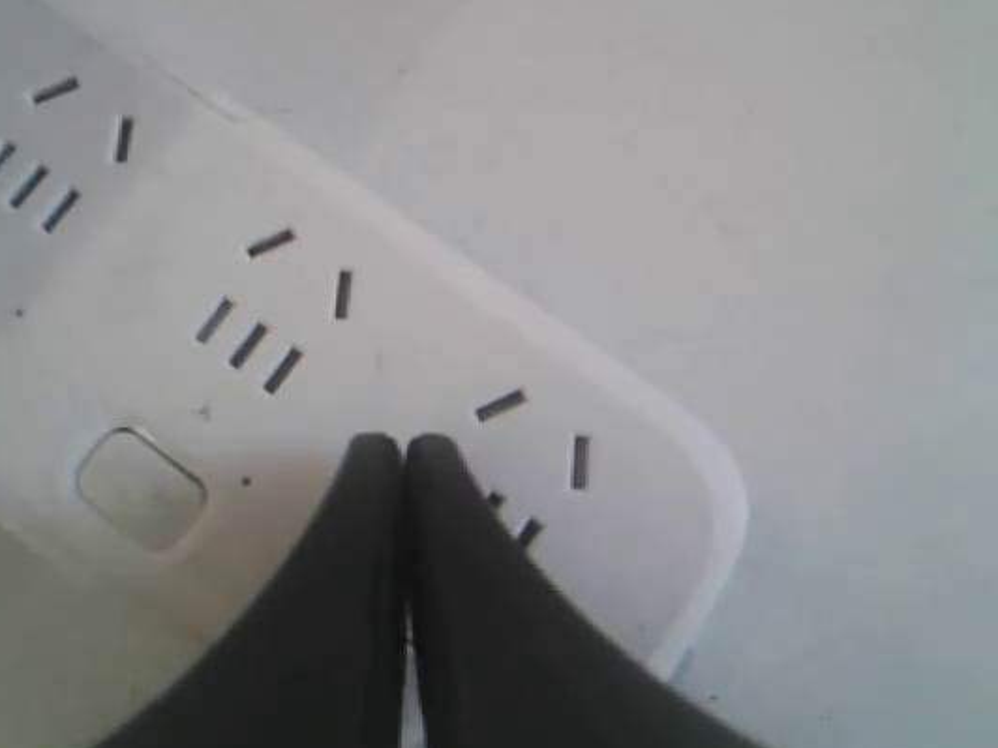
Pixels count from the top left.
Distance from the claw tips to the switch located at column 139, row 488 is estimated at 40 millimeters.
